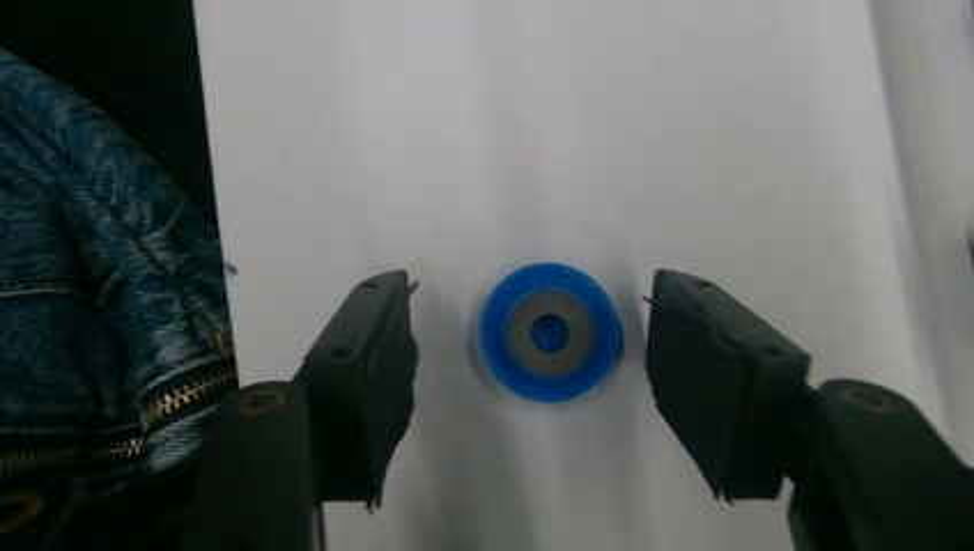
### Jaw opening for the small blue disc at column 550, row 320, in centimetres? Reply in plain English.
From the image, the width of the small blue disc at column 550, row 320 is estimated at 2.9cm.

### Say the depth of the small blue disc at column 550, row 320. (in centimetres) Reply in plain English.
In this image, the depth of the small blue disc at column 550, row 320 is roughly 10.7cm.

